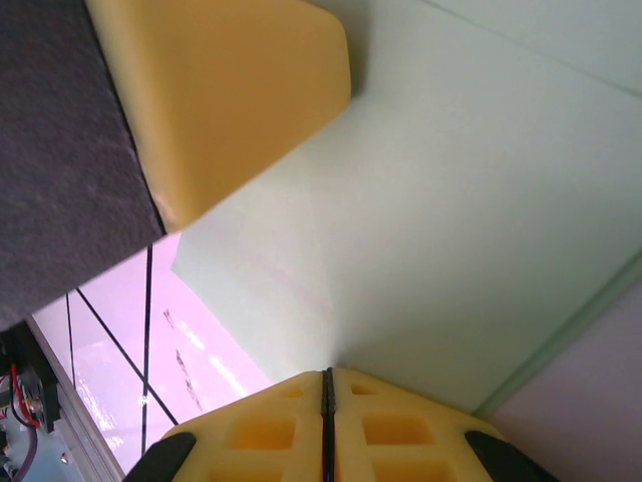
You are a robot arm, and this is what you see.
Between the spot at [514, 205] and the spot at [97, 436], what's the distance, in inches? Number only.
11.6

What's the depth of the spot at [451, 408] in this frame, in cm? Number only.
7.5

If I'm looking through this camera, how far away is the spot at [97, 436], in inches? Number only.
10.1

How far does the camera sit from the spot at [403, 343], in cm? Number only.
7.9

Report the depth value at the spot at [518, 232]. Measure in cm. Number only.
6.0

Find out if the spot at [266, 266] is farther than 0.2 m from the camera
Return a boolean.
false

